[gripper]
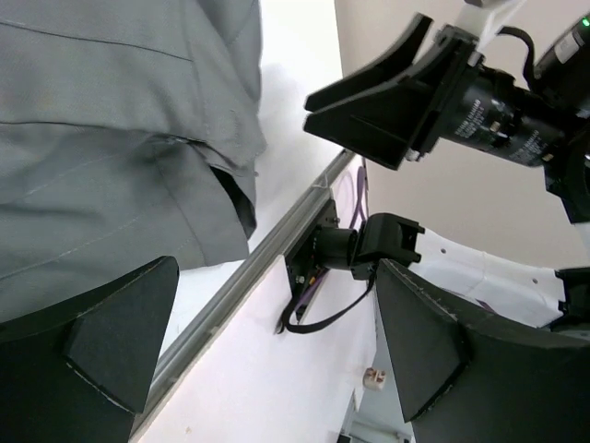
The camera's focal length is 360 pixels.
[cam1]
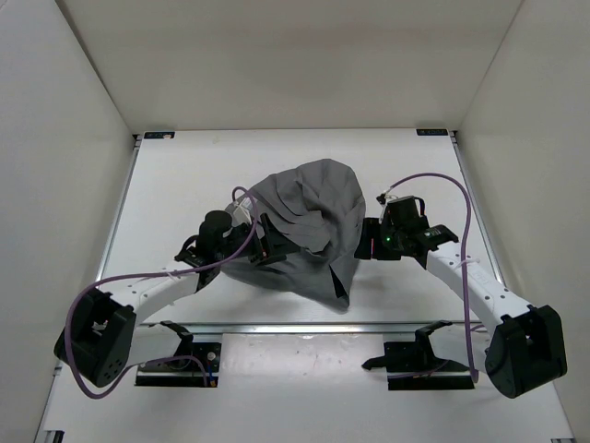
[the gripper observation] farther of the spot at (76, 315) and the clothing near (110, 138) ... the clothing near (110, 138)
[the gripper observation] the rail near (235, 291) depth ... 38 cm
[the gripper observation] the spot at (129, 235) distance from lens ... 22 cm
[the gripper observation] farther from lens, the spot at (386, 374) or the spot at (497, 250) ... the spot at (386, 374)
